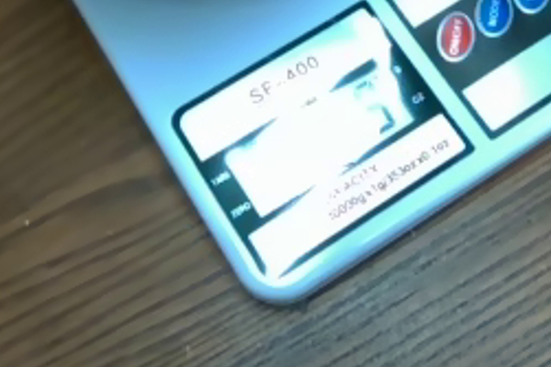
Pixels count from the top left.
How wide does the display at (319, 135) measure? Answer in a sentence.
It's about 67 millimeters across.
